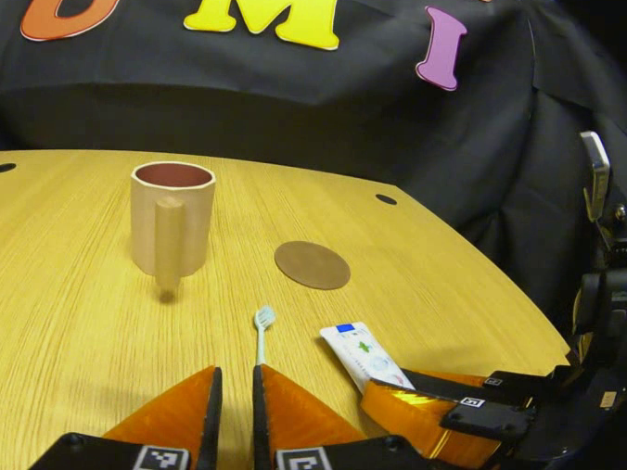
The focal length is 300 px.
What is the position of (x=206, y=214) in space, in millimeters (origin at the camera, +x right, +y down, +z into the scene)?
(-93, -21, 248)

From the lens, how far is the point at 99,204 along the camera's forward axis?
1.055 feet

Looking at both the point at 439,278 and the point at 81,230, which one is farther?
the point at 439,278

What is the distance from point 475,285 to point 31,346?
565mm

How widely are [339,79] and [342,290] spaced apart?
581 millimetres

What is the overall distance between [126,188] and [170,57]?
0.378 m

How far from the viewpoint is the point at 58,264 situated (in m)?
0.207

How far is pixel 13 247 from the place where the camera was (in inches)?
7.61

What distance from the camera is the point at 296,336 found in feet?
0.779

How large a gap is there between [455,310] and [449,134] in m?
0.579

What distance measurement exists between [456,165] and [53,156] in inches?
38.61

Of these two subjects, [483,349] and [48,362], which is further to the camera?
[483,349]

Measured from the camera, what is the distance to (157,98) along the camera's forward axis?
514mm

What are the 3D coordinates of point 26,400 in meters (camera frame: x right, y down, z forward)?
(-0.174, 0.121, 0.090)

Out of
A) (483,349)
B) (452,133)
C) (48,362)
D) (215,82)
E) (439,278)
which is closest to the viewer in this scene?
(48,362)

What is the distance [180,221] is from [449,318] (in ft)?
1.070

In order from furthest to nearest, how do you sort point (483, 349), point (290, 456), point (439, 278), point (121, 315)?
point (439, 278), point (483, 349), point (121, 315), point (290, 456)

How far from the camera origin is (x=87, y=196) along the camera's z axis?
0.330 metres

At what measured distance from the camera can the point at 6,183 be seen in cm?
29.1

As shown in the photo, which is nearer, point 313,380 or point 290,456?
point 290,456

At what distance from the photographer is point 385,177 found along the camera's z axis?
801 mm

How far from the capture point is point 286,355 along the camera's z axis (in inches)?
8.49

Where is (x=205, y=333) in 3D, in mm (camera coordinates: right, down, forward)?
(-82, 88, 209)
